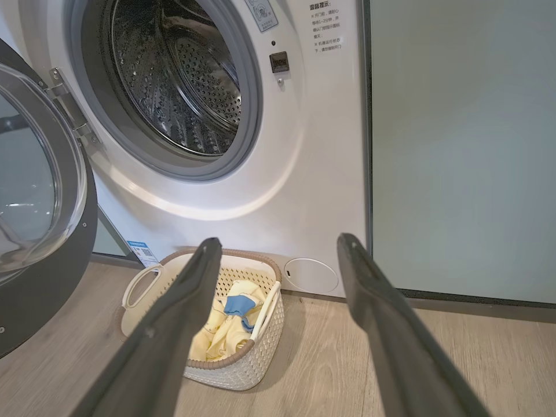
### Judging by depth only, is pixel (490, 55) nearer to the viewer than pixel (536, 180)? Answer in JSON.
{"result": true}

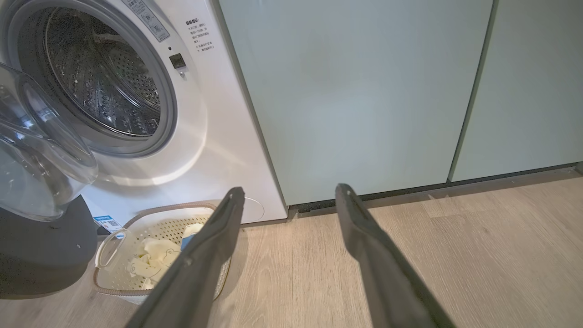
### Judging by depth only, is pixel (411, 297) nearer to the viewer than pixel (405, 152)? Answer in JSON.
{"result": true}

